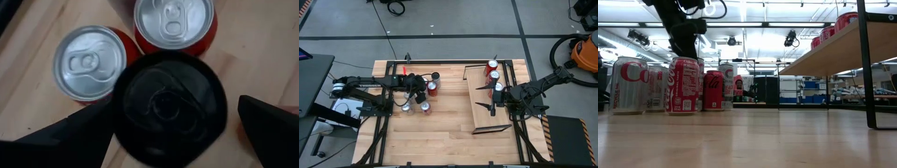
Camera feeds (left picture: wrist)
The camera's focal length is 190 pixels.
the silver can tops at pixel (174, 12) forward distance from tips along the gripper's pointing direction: 0.033 m
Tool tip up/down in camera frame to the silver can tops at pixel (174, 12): Up
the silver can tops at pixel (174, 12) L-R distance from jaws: Left 0.003 m
